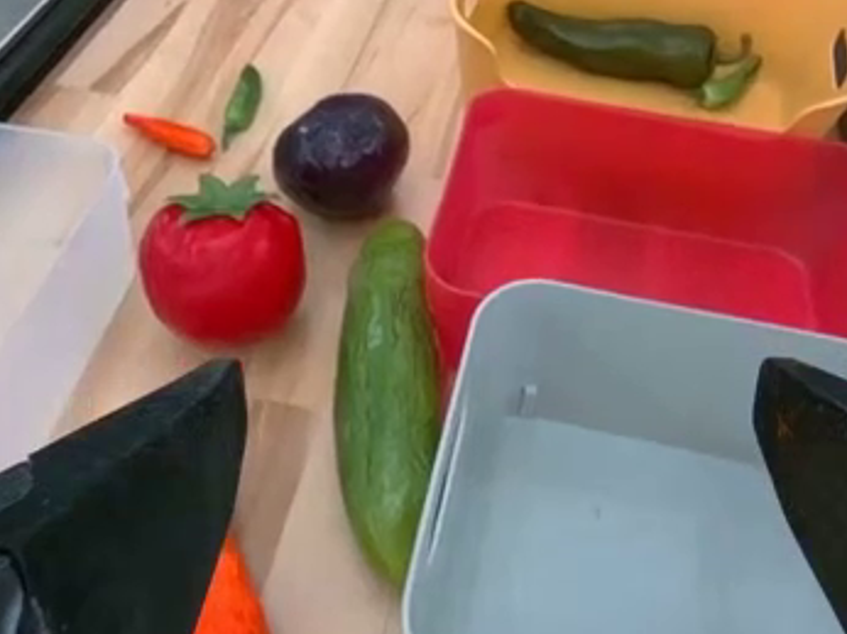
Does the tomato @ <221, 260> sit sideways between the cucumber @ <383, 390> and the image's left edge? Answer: Yes.
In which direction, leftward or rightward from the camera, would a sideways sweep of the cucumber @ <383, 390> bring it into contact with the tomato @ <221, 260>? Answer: Leftward.
